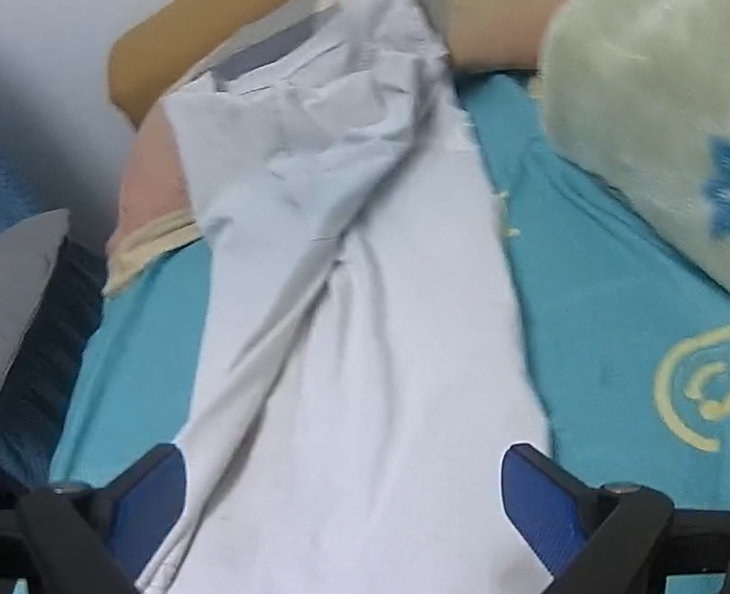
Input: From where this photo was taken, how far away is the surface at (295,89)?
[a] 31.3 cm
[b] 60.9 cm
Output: [b]
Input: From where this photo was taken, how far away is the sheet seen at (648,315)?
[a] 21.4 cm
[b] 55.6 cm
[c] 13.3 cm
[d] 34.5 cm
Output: [d]
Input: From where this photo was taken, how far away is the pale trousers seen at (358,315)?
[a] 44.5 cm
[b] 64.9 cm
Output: [a]
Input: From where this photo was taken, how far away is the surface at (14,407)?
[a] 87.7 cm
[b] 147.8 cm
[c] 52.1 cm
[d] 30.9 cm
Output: [a]
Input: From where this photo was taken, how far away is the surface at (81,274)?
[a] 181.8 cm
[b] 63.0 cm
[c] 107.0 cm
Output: [c]
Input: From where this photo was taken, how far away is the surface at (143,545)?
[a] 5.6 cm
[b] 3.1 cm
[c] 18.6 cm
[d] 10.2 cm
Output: [d]
